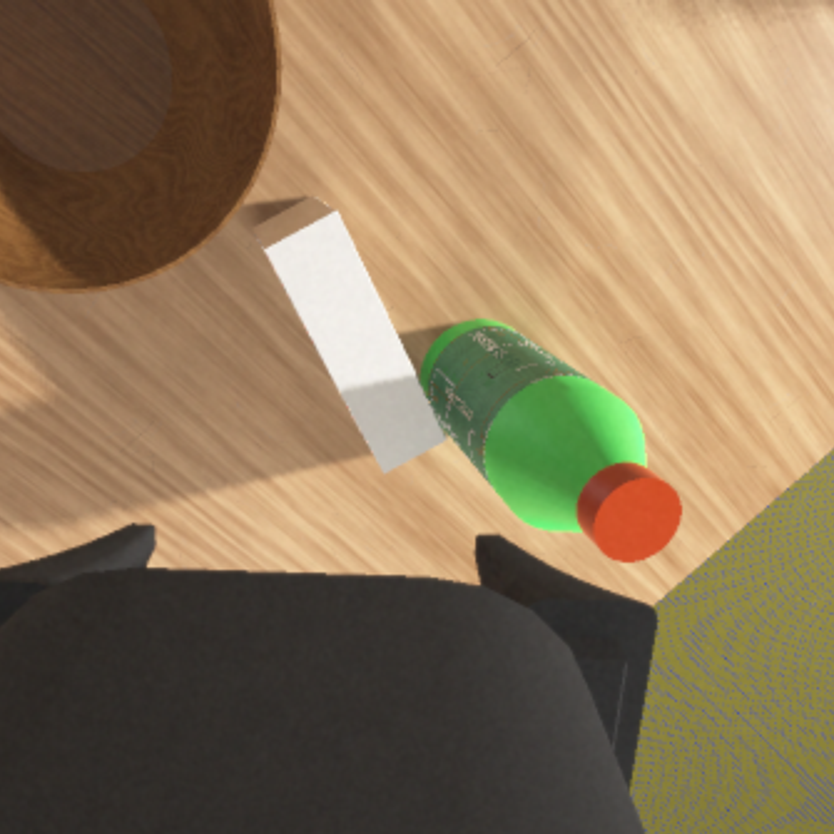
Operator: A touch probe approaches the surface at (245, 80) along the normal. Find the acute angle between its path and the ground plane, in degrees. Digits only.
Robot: 26
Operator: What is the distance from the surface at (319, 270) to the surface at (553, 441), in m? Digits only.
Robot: 0.108
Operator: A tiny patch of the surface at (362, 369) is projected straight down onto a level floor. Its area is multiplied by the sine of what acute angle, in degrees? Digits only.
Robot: 90
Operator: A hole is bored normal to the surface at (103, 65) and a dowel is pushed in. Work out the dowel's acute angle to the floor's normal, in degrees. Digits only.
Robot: 0
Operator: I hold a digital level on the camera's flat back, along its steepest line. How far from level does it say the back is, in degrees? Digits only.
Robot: 25
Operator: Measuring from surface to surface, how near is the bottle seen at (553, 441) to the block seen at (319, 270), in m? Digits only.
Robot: 0.005
